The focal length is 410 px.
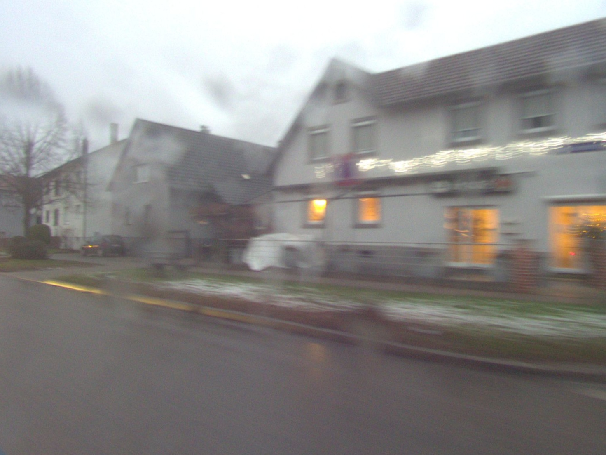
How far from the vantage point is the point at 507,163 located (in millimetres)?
13718

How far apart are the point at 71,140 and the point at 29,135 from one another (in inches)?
87.6

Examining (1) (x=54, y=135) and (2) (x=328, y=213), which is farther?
(1) (x=54, y=135)

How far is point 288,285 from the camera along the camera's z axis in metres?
10.8

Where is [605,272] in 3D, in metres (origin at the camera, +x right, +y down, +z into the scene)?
(7.55, 1.08, 10.35)

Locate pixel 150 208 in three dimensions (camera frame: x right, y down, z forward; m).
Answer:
(-9.98, -1.19, 26.86)

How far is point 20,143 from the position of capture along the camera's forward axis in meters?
23.3

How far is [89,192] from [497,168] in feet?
96.4

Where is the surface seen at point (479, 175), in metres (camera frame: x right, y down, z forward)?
(6.06, -1.73, 14.16)

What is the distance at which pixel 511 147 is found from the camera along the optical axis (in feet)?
44.8

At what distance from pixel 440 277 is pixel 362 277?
2.46 metres

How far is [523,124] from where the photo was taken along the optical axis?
13578 mm

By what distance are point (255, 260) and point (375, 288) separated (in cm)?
688

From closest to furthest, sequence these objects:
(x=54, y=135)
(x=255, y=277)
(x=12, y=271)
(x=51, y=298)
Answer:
(x=51, y=298) < (x=255, y=277) < (x=12, y=271) < (x=54, y=135)

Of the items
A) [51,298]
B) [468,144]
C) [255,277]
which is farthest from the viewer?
[468,144]

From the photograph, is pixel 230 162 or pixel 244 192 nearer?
pixel 244 192

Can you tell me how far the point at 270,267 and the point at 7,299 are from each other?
827 cm

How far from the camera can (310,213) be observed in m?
18.9

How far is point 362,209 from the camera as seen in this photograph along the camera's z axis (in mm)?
17235

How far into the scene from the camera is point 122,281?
11654mm

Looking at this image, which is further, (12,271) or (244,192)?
(244,192)

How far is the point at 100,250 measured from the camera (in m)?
25.9

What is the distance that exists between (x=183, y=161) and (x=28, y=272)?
1245cm
